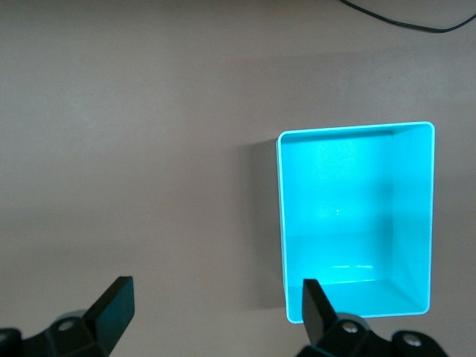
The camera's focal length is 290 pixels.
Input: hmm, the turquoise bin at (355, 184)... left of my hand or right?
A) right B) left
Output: A
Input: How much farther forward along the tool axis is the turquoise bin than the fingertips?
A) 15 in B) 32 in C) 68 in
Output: A
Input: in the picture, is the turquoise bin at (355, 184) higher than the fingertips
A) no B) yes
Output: B
